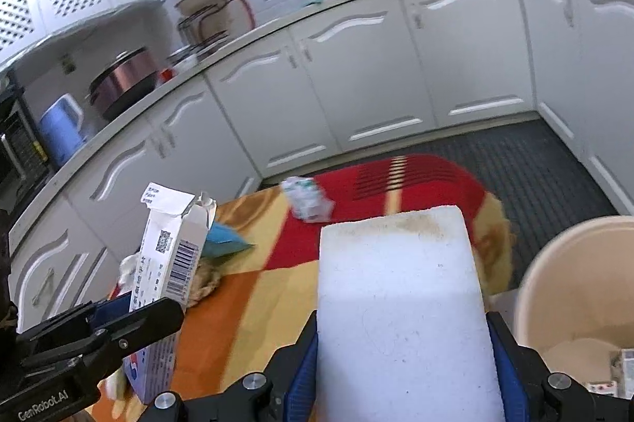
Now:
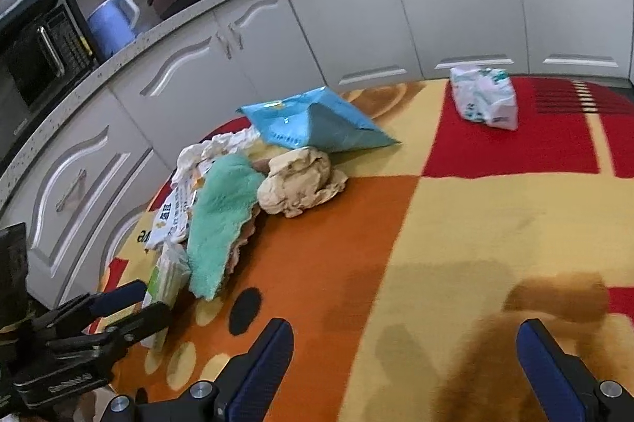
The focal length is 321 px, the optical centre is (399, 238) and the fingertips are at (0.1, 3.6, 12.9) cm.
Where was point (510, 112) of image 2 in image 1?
[318, 210]
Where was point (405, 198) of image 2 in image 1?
[249, 289]
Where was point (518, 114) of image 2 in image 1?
[334, 206]
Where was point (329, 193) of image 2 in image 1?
[208, 289]
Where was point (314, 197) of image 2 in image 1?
[198, 293]
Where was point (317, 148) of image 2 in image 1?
[197, 259]
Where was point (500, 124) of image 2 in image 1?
[316, 219]
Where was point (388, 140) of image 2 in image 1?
[245, 245]
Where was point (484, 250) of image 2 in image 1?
[291, 321]
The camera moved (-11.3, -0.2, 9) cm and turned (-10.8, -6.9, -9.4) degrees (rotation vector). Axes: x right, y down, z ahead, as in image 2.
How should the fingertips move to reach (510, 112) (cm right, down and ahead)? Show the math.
In image 1: (318, 210)
Lens distortion: too large to triangulate
Depth ≈ 21.4 cm
Right of the camera ≈ 8.2 cm
Down from the camera ≈ -9.3 cm
From the fingertips = (right, down, depth) - fingertips = (8.2, -9.3, 21.4) - (0.1, 3.6, 12.9) = (8.1, -12.9, 8.5) cm
Between the fingers? no
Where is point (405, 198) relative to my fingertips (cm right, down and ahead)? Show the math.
In image 1: (249, 289)
Lens distortion: too large to triangulate
Depth ≈ 21.1 cm
Right of the camera = (x - centre x) × depth / focal length = (405 - 399) × 21.1 / 321 = 0.4 cm
Down from the camera = (y - centre y) × depth / focal length = (198 - 238) × 21.1 / 321 = -2.6 cm
From the fingertips = (right, down, depth) - fingertips = (0.4, -2.6, 21.1) - (0.1, 3.6, 12.9) = (0.3, -6.2, 8.2) cm
Between the fingers? no
